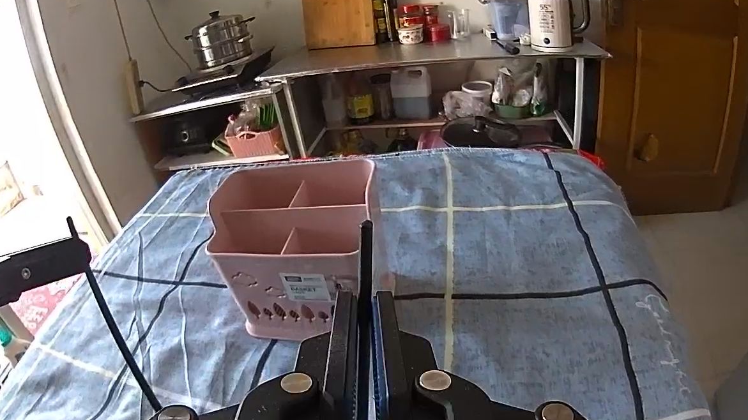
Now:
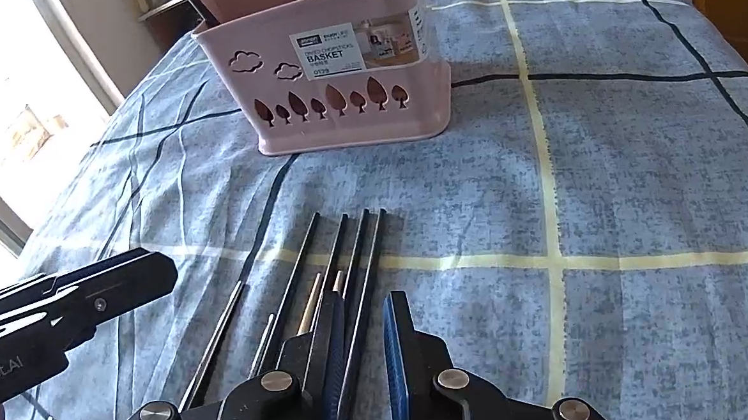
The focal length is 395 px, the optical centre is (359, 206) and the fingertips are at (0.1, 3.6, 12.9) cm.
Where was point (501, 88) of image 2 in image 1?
[428, 307]
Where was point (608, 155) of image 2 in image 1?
[493, 370]
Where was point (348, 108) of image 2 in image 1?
[315, 319]
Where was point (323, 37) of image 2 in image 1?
[303, 278]
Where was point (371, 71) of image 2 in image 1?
[334, 301]
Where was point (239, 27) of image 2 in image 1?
[243, 259]
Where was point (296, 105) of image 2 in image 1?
[278, 310]
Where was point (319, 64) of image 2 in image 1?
[298, 292]
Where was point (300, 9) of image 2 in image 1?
[288, 260]
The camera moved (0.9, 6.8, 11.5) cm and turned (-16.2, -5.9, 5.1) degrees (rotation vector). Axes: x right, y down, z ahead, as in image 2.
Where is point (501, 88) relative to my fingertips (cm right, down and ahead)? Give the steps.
In image 1: (428, 307)
Lens distortion: too large to triangulate
Estimated depth ≈ 26.0 cm
Right of the camera ≈ 10.1 cm
Down from the camera ≈ -8.4 cm
From the fingertips = (right, down, depth) - fingertips = (10.1, -8.4, 26.0) - (0.1, 3.6, 12.9) = (10.0, -12.0, 13.1) cm
Between the fingers? no
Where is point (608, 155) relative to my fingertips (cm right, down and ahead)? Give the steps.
In image 1: (493, 370)
Lens distortion: too large to triangulate
Estimated depth ≈ 19.1 cm
Right of the camera ≈ 14.2 cm
Down from the camera ≈ -2.9 cm
From the fingertips = (right, down, depth) - fingertips = (14.2, -2.9, 19.1) - (0.1, 3.6, 12.9) = (14.1, -6.5, 6.2) cm
Between the fingers? no
